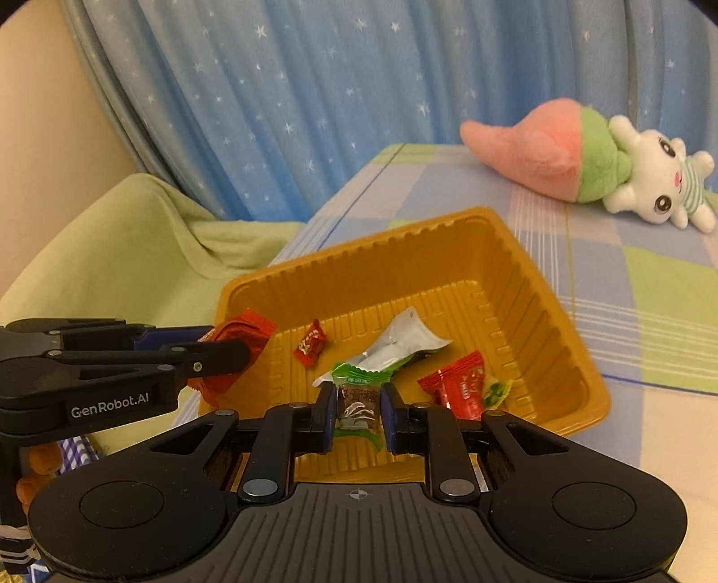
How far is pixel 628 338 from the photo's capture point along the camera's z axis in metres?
0.229

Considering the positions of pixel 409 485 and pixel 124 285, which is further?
pixel 124 285

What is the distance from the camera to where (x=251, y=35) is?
533mm

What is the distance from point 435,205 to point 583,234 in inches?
7.83

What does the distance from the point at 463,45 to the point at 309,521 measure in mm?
664

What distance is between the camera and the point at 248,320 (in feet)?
0.631

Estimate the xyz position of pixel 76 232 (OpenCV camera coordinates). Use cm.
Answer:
(-91.1, -25.3, 77.9)

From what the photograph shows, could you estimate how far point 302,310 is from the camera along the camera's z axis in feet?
1.089

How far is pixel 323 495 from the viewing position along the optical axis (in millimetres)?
55

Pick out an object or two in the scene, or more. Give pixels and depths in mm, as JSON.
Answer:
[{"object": "red wrapped snack", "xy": [462, 385], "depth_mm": 218}, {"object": "orange plastic tray", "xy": [515, 251], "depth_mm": 243}, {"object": "green wrapped candy", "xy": [359, 403], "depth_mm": 132}, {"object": "small red candy", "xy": [309, 343], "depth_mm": 301}]

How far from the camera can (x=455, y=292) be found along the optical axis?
1.033 feet

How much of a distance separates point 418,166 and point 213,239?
77.0 cm

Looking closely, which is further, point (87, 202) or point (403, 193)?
point (87, 202)

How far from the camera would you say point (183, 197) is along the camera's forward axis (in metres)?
1.033

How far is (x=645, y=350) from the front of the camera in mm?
215

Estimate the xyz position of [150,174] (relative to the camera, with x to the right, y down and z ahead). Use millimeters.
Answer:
(-787, -514, 1018)

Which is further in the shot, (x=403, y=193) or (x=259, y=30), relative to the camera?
(x=259, y=30)

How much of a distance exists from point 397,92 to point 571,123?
391 millimetres
